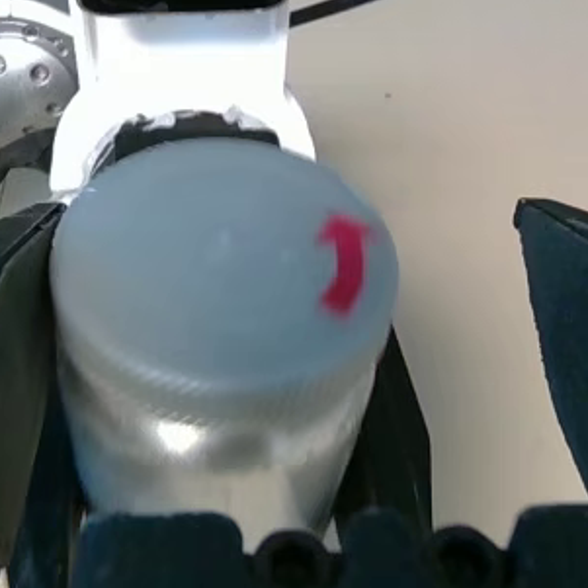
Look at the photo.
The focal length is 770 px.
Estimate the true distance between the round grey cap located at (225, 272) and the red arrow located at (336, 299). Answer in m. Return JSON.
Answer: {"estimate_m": 0.016}
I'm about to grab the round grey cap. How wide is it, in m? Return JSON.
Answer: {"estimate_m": 0.049}
